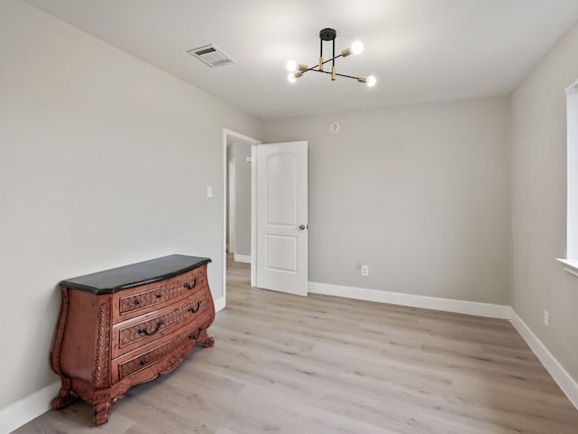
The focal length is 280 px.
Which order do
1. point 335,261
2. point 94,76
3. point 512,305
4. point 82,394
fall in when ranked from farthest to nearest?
point 335,261, point 512,305, point 94,76, point 82,394

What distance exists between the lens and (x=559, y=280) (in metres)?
1.97

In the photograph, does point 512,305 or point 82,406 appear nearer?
point 82,406

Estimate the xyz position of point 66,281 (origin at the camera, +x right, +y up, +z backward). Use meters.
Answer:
(-1.43, -0.41, -1.90)

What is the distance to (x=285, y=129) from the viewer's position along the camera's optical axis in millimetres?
4148

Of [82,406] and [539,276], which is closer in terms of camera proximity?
[82,406]

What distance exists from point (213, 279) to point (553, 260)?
3167mm

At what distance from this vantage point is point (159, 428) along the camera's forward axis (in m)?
1.66

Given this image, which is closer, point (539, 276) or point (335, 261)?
point (539, 276)

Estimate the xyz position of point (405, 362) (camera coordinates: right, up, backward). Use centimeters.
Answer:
(96, -118, -225)

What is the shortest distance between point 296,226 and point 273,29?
7.86 ft

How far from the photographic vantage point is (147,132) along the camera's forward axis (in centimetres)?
251

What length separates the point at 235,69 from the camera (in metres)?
2.59

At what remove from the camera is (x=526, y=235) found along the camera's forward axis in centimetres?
257

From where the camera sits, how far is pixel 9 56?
168 cm

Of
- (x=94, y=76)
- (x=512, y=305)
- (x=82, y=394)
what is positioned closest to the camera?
(x=82, y=394)

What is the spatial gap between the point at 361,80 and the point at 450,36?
26.4 inches

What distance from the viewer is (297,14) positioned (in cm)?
180

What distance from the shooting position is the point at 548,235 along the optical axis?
2141 mm

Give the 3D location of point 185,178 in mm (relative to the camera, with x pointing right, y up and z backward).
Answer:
(-1039, 391, -2914)

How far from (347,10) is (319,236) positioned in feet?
8.90

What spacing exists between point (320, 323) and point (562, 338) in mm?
1954

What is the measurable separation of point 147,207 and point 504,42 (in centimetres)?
311
